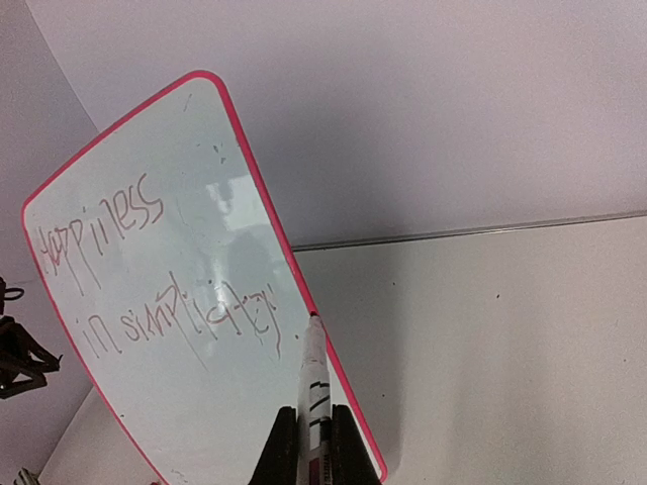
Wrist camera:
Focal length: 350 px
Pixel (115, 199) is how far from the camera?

22.6 centimetres.

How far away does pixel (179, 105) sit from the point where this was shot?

21.1 centimetres.

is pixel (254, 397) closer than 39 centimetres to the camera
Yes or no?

Yes.

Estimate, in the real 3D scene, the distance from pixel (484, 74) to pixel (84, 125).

88.9 centimetres.

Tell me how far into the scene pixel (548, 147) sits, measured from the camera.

43.5 centimetres.

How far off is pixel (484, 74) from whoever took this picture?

40.8 centimetres.

